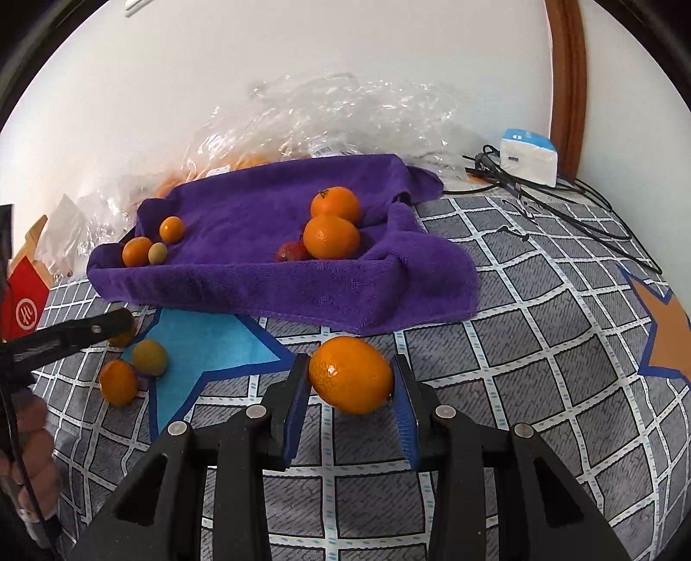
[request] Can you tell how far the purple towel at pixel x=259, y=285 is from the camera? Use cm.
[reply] Estimated at 15.5cm.
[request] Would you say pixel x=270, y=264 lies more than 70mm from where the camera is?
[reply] Yes
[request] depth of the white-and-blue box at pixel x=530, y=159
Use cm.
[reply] I'd estimate 27.1cm.
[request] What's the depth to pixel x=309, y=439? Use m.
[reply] Roughly 0.112m from the viewpoint.
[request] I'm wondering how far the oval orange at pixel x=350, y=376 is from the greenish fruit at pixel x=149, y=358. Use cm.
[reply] They're about 13.7cm apart.
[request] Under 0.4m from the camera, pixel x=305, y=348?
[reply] Yes
